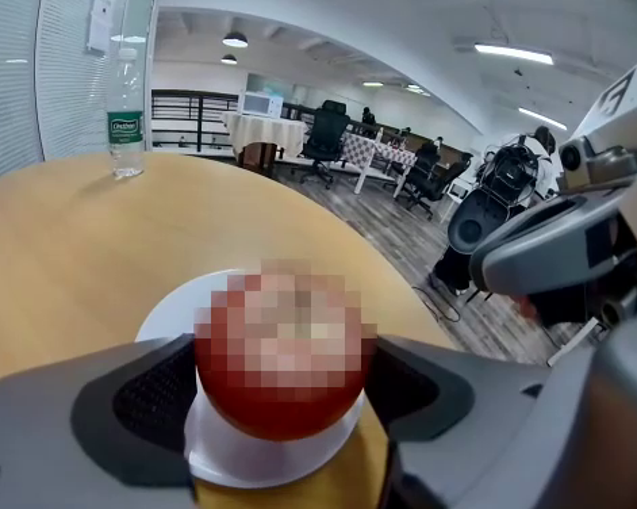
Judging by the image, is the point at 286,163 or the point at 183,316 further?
the point at 286,163

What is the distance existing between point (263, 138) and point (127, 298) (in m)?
2.094

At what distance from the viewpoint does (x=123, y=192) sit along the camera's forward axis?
224 millimetres

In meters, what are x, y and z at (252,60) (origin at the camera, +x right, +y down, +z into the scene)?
(-1.184, -3.968, 2.986)

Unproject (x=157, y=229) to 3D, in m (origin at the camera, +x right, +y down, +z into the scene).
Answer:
(-0.187, -0.028, 0.193)

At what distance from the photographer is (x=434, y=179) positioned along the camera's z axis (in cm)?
295.1

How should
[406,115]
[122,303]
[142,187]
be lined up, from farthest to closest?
[406,115] → [142,187] → [122,303]

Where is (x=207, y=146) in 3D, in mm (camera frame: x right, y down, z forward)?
(-1671, -1676, 2601)

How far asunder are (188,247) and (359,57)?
208.84 inches

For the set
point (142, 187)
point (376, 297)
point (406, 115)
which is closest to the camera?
point (376, 297)

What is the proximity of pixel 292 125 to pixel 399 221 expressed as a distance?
171.8cm

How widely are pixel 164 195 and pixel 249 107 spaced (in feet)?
6.953

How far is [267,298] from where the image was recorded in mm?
89

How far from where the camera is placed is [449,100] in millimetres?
3623

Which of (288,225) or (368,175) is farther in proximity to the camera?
(368,175)

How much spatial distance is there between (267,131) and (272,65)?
3122 millimetres

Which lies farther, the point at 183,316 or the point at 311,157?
the point at 311,157

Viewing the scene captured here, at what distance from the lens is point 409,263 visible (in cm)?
182.3

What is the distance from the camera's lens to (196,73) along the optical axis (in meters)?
2.721

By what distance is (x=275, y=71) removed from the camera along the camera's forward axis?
3318 mm

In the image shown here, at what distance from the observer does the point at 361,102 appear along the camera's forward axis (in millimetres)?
4495

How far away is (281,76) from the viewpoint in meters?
3.447

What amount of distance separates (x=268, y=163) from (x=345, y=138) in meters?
1.272
